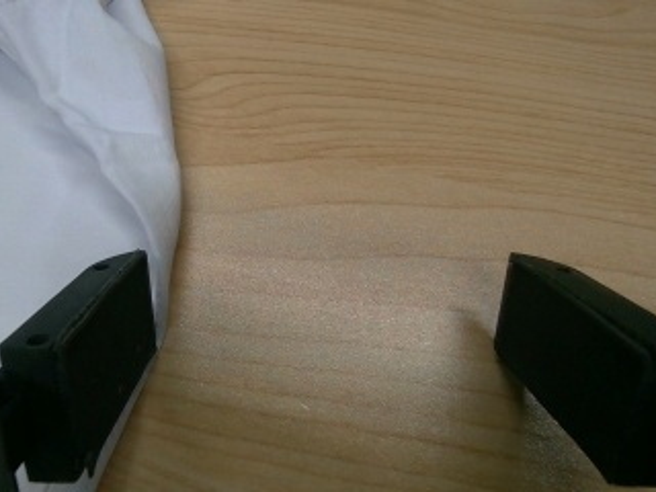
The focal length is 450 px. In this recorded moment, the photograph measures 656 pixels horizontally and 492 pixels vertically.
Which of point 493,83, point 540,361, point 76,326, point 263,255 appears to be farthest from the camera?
point 493,83

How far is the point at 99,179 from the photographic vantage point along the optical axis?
0.115m

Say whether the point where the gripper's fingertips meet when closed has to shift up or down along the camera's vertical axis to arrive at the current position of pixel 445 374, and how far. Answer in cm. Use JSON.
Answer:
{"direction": "down", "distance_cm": 2.2}

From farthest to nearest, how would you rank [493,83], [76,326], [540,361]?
[493,83], [540,361], [76,326]

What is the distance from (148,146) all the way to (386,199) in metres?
0.064

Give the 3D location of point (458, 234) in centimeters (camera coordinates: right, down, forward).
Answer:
(3.4, -0.3, 12.0)

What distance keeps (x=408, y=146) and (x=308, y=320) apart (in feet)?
0.203

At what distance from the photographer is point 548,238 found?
0.121 metres

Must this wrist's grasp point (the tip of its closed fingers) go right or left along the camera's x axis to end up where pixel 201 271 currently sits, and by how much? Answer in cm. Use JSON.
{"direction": "left", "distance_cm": 2.9}

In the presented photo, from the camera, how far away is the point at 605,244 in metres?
0.121

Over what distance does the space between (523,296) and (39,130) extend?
13.4cm

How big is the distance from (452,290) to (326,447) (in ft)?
0.156

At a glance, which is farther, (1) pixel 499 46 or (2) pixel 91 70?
(1) pixel 499 46

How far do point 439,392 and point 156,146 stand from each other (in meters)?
0.090

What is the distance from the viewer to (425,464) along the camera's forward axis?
3.60 inches

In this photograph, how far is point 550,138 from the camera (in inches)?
5.46

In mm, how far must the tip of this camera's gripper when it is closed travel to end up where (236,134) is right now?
51

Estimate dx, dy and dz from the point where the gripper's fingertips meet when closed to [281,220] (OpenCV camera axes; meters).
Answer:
(-0.010, -0.013, 0.005)

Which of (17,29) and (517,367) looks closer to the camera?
(517,367)

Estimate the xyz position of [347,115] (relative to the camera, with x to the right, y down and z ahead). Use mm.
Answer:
(6, -40, 138)

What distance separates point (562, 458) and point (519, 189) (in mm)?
68

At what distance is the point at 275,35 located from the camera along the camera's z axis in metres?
0.155

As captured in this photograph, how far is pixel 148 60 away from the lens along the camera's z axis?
12.2cm

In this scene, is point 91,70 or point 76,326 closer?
point 76,326

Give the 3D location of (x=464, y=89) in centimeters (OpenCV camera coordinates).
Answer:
(4.3, -5.0, 14.7)

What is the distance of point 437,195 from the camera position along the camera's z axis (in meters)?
0.125

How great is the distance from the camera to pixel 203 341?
0.100m
